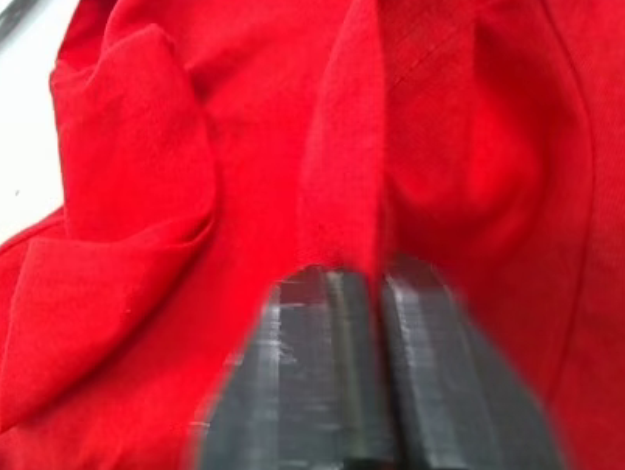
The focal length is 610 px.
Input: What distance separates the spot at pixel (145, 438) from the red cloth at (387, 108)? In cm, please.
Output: 10.2 centimetres.
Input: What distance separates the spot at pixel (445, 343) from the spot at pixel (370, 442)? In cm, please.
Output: 1.5 centimetres.
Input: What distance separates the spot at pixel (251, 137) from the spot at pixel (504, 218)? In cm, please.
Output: 9.1 centimetres.
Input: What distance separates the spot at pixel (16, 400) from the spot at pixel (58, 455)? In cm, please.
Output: 1.9 centimetres.
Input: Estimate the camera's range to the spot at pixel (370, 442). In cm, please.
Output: 5.9 centimetres.
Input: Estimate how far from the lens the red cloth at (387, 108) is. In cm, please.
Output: 10.6 centimetres.
